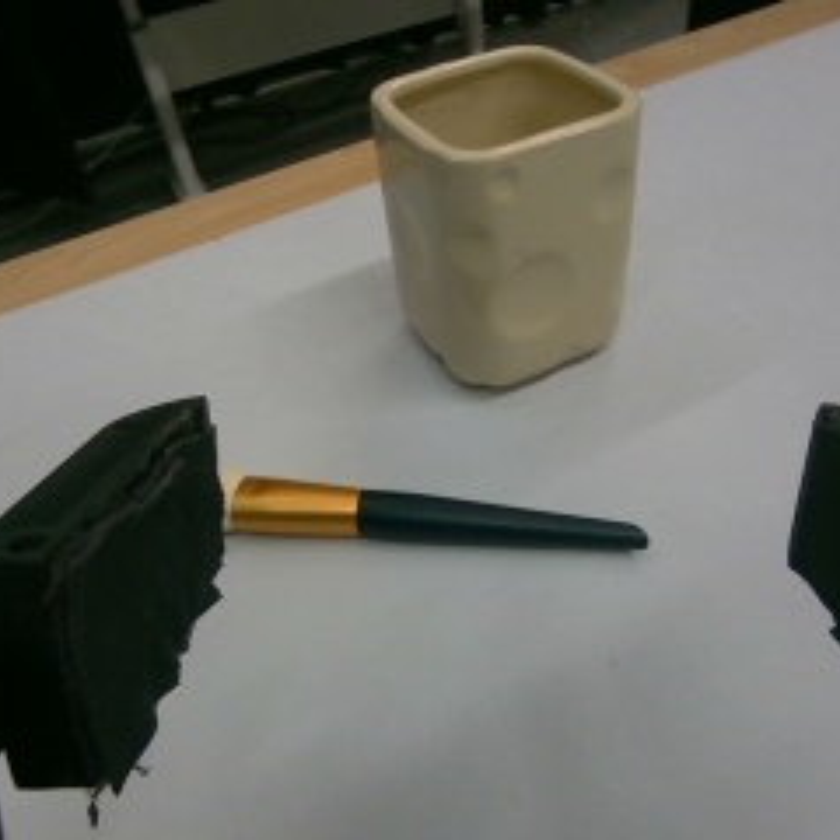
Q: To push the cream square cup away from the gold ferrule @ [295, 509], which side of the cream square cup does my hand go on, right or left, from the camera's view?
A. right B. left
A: B
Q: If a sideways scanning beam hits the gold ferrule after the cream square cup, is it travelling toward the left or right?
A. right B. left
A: B
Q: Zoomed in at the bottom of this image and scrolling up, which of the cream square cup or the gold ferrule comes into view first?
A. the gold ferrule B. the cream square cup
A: A
